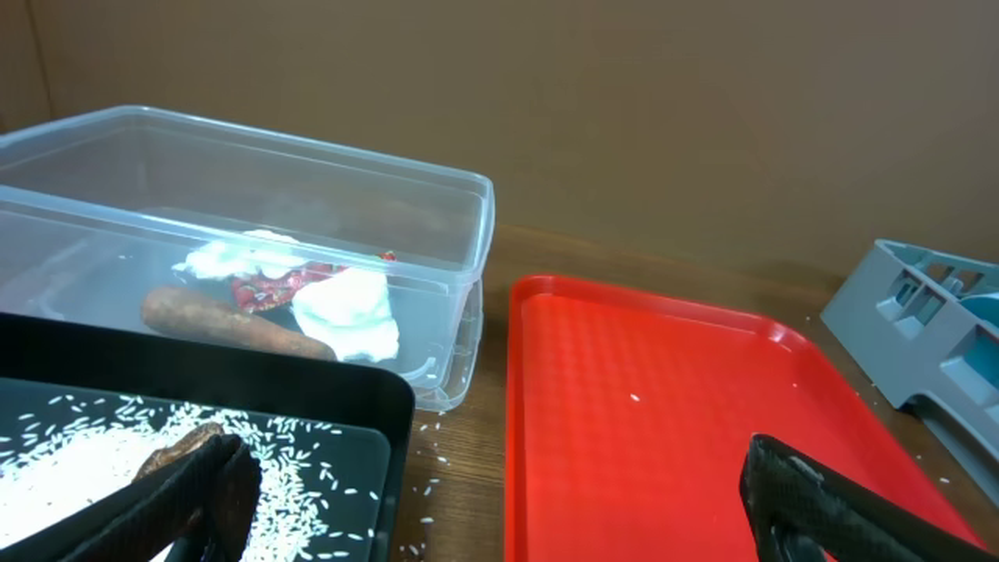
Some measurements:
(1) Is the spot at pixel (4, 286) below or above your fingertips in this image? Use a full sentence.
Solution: In the image, the spot at pixel (4, 286) is above the fingertips.
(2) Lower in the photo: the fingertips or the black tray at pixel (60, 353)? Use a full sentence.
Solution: The fingertips are lower in the photo.
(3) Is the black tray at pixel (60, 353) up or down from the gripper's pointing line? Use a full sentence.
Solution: In the tool frame, pointing straight at the black tray at pixel (60, 353) requires the gripper to move down.
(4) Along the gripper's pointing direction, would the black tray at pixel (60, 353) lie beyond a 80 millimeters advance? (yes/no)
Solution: Yes
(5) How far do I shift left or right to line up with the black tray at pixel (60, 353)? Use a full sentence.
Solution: Measured left/right from the fingertips, the black tray at pixel (60, 353) sits 248 millimeters left.
